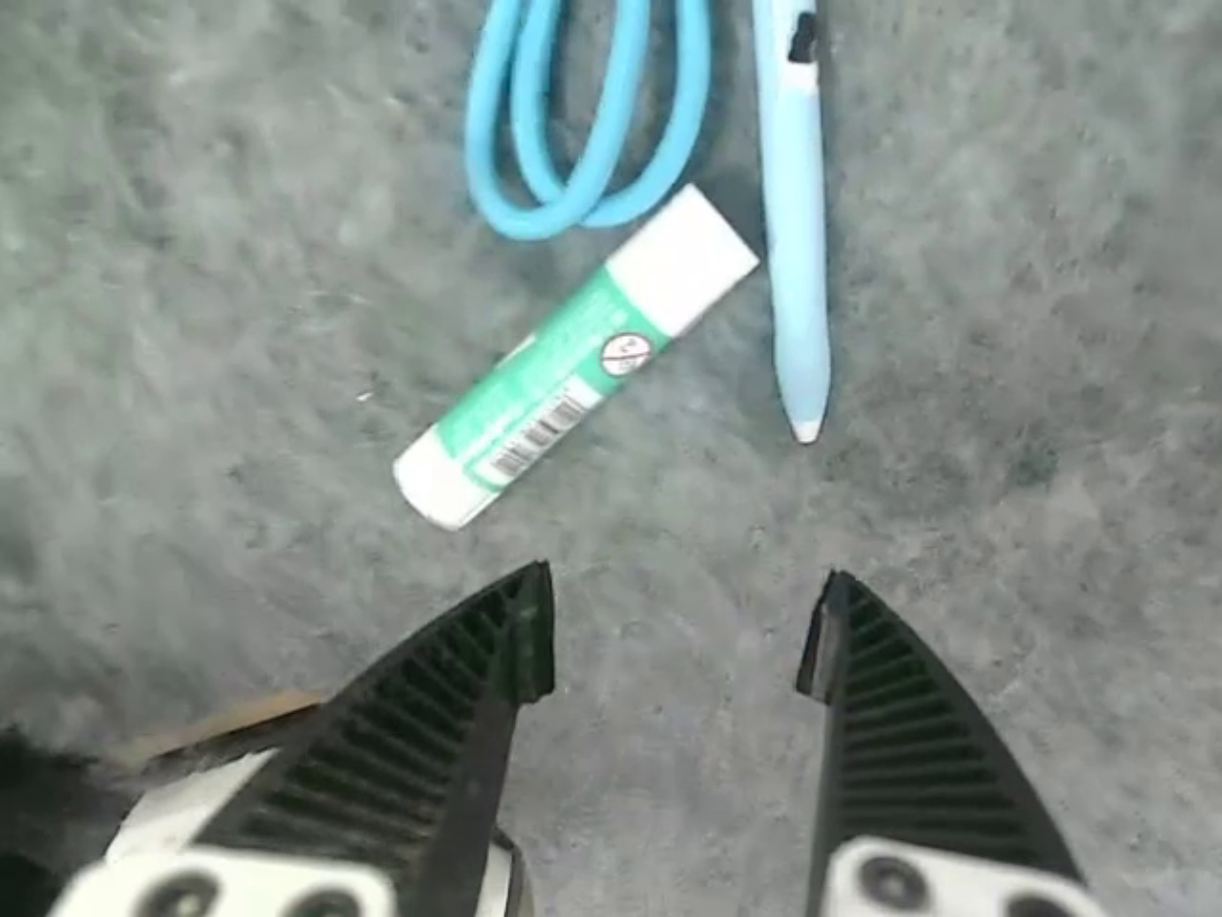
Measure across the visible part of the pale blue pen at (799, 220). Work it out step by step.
True size ≈ 1.1 cm
Opposite edges: (765, 222), (825, 219)
Size in the image = √((825 - 765)² + (222 - 219)²) = 60 px
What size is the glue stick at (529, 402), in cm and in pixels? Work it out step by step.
True size ≈ 8.0 cm
Opposite edges: (417, 507), (725, 222)
Size in the image = √((725 - 417)² + (507 - 222)²) = 420 px
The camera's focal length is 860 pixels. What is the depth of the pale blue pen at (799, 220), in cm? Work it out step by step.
Distance from the camera = focal length × true size / size in the image = 860 × 1.1 / 60 = 15.8 cm
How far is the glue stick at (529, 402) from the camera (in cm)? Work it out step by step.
Distance from the camera = focal length × true size / size in the image = 860 × 8.0 / 420 = 16.4 cm
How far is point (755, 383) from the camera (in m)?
0.181
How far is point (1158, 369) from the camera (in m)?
0.181
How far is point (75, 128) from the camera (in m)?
0.160
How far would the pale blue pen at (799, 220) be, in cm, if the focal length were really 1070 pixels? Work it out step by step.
Distance from the camera = focal length × true size / size in the image = 1070 × 1.1 / 60 = 19.6 cm
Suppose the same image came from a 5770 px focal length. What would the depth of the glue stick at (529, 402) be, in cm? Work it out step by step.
Distance from the camera = focal length × true size / size in the image = 5770 × 8.0 / 420 = 109.9 cm
